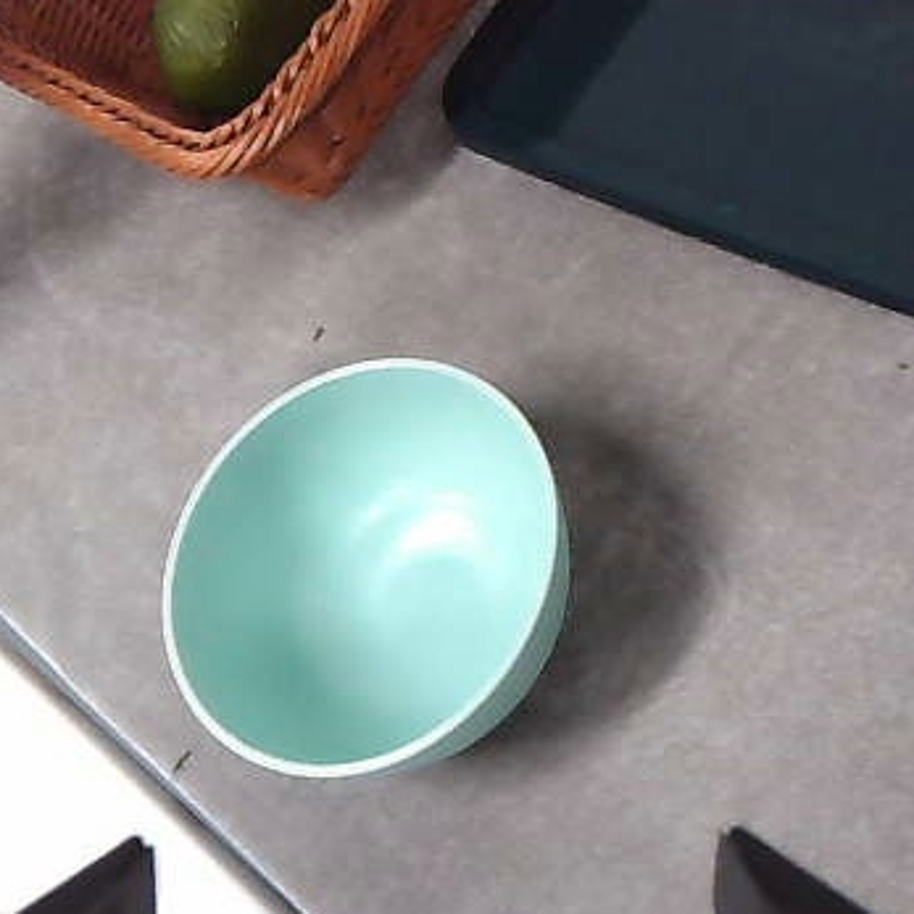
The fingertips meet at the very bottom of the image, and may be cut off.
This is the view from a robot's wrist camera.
What planar nudge makes the fingers point straight at the avocado at (230, 17)? Answer in a sentence.
Correction is 7.3 cm left and 10.8 cm up.
Lateral offset direction of the teal bowl at (362, 564) relative to the TCP: left or right? Answer in a sentence.
It's left for the teal bowl at (362, 564).
How far must you still advance to be level with the avocado at (230, 17)? Tell me briefly.
37.2 cm along the approach axis.
